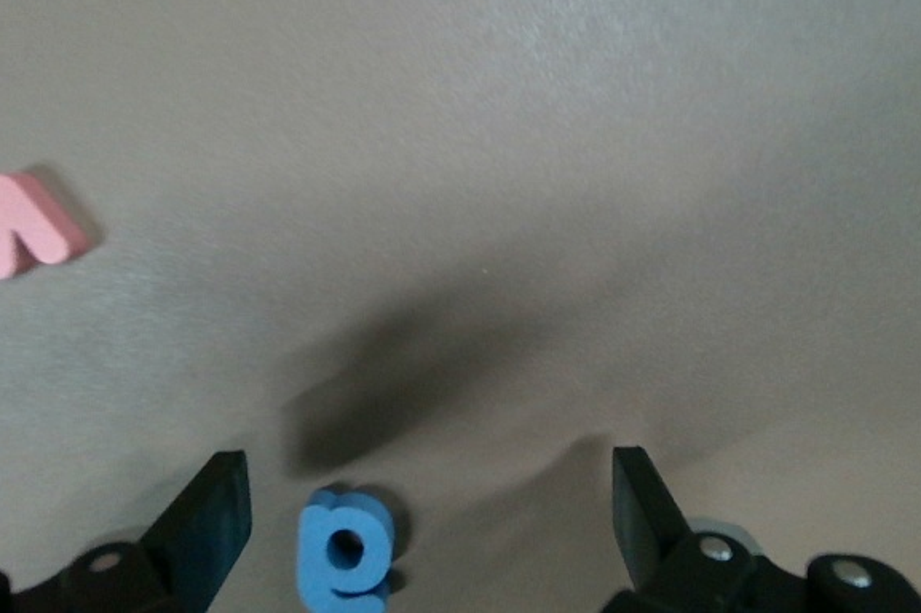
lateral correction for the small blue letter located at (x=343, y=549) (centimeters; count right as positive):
-2.3
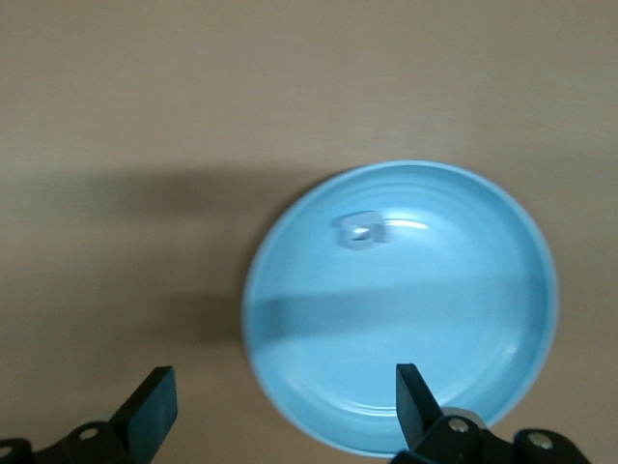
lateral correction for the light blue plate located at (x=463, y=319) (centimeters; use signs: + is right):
+11.6
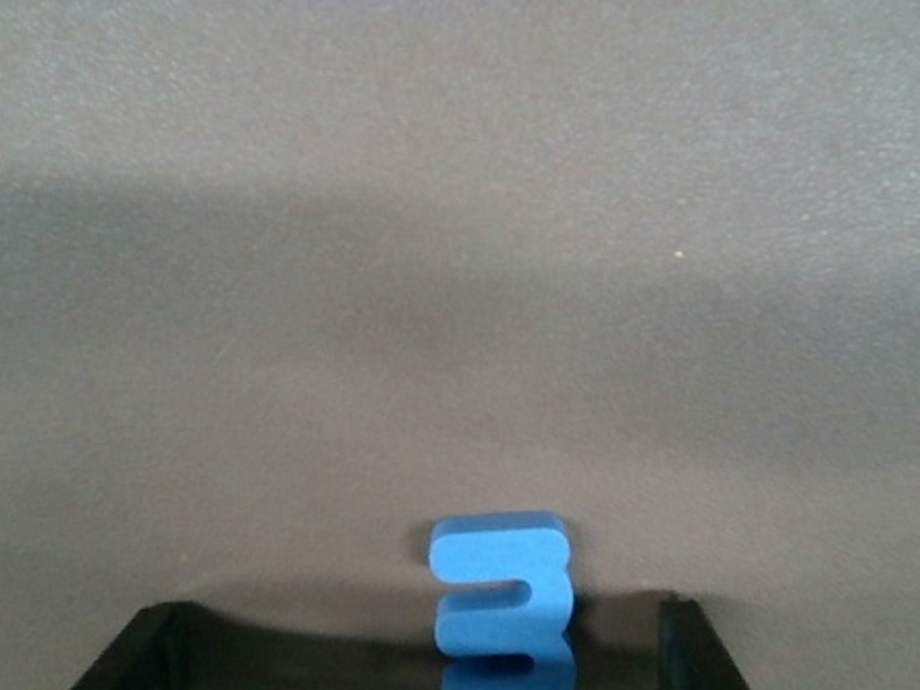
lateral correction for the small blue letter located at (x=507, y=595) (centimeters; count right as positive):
+1.6
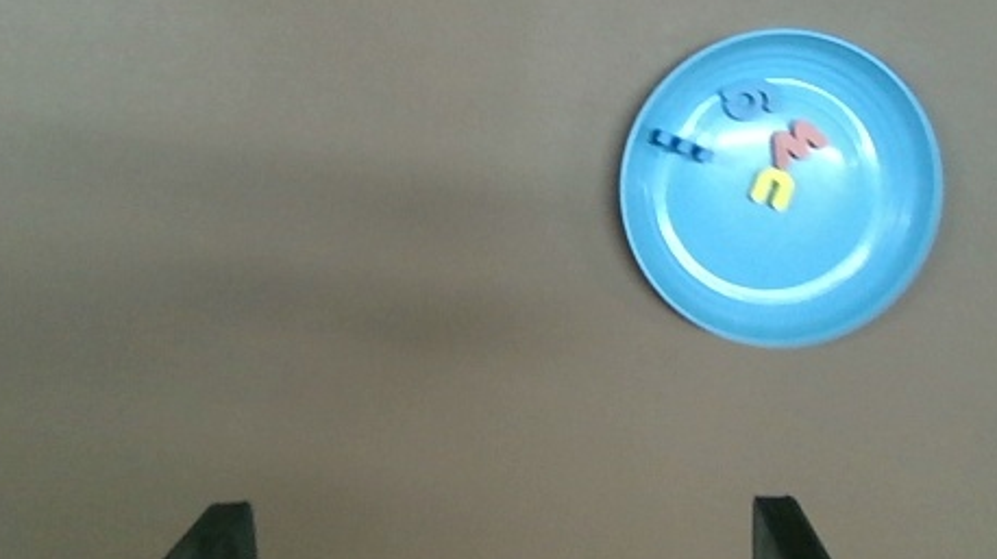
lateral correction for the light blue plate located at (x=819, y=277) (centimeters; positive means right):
+18.0
